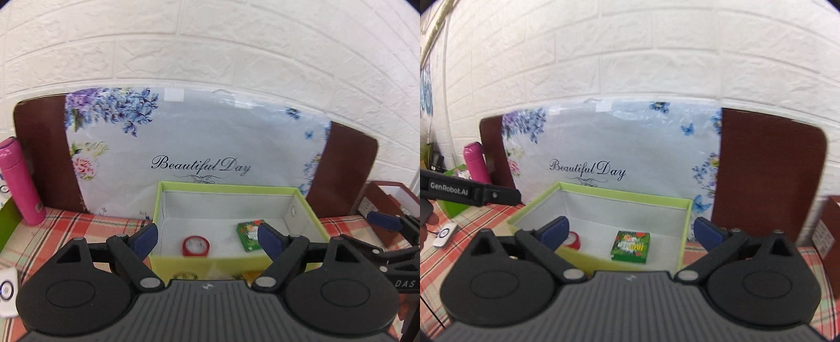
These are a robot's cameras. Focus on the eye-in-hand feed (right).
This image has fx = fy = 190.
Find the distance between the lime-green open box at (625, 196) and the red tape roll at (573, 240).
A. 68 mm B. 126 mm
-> B
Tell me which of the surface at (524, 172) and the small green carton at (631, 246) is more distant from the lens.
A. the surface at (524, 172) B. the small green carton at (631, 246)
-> A
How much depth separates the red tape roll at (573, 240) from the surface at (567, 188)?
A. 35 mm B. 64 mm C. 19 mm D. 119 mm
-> B
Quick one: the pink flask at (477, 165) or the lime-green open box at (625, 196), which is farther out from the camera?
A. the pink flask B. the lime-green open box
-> A
